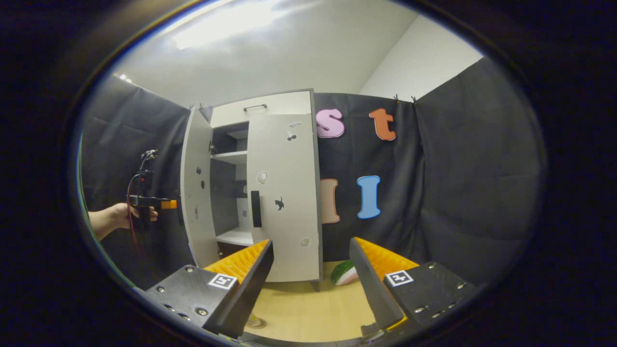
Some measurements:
Compute the norm of the vector from the spot at (217, 200) to the cabinet at (263, 108). Report lengths in cm. -> 55.2
The cabinet at (263, 108) is how far from the camera? Report lengths in cm. -> 63.3
What is the distance between the camera and the spot at (315, 223)? Report lengths in cm. -> 57.0
I'd like to know the distance between the spot at (326, 64) and the spot at (273, 151). Report lengths in cm. -> 217.1
What's the additional depth of the spot at (326, 64) compared with the spot at (234, 144)? Report lengths in cm. -> 86.2
Quick one: depth of the spot at (336, 263)? Report lengths in cm. -> 92.4
